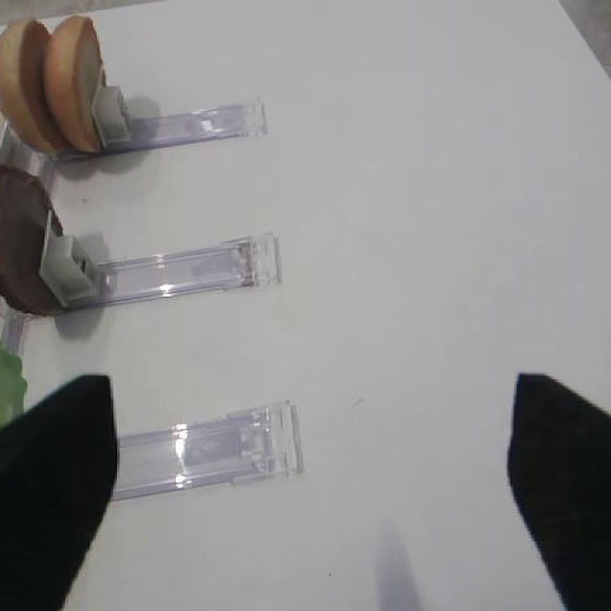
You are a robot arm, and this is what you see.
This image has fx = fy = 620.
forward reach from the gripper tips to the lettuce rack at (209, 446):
17.7 centimetres
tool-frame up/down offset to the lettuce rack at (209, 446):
Down: 13.7 centimetres
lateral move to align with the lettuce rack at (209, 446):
Left: 5.5 centimetres
